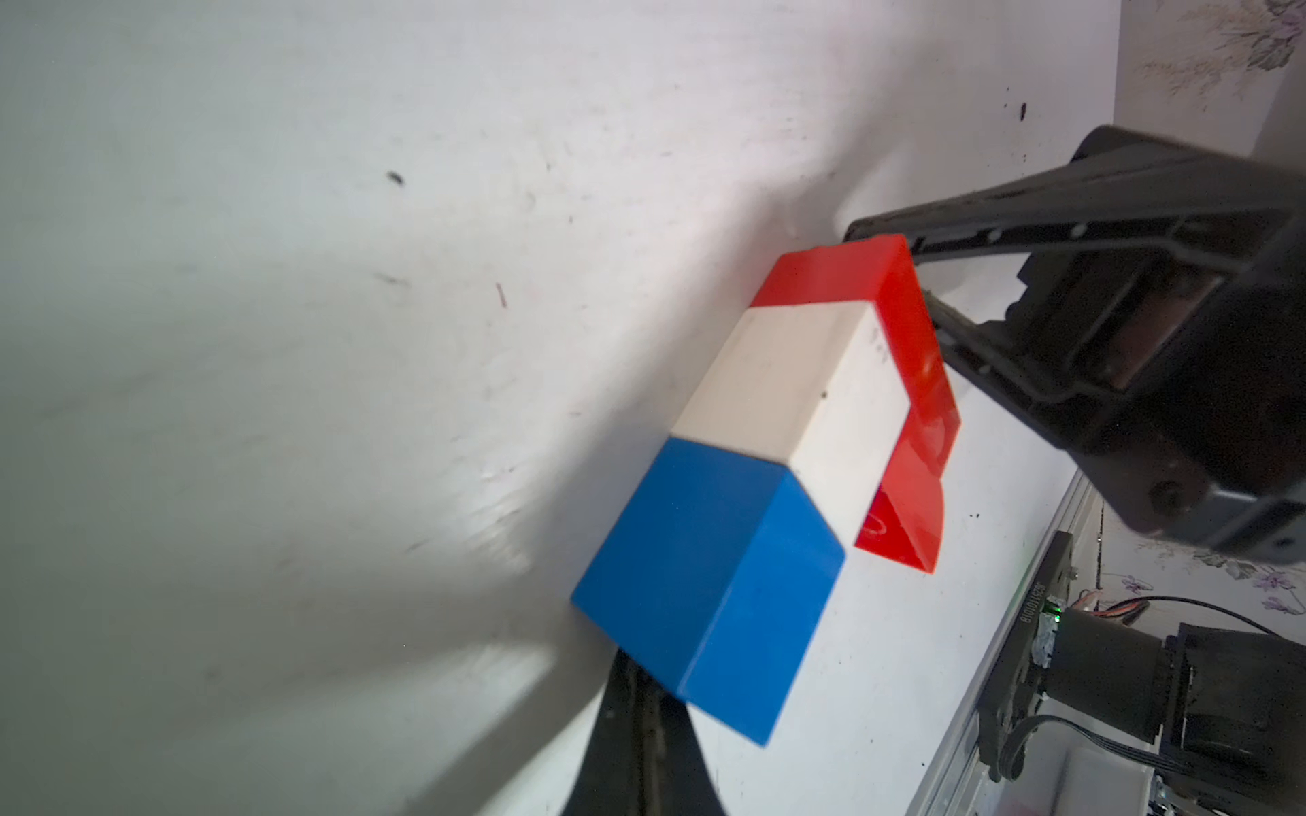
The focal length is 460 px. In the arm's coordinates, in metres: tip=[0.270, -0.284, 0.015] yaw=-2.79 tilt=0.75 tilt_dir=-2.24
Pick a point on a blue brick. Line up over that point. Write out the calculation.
Blue brick: at (705, 587)
Spot straight below the gripper: (646, 661)
Gap right in the image: about -0.003 m
Gap up in the image: about 0.022 m
Image right, in the arm's axes = (cos(yaw), sin(yaw)) = (cos(-2.79), sin(-2.79)) = (-0.939, -0.344)
Image up, in the arm's axes = (-sin(yaw), cos(yaw)) = (0.344, -0.939)
Move = gap right * image right + gap up * image up = -0.003 * (-0.939, -0.344) + 0.022 * (0.344, -0.939) = (0.010, -0.020) m
Goal = tip + move = (0.270, -0.284) + (0.010, -0.020) = (0.280, -0.304) m
Length of the move = sqrt(0.010^2 + (-0.020)^2) = 0.022 m
Lined up before the move (within 0.02 m)? 0.022 >= 0.02, so no
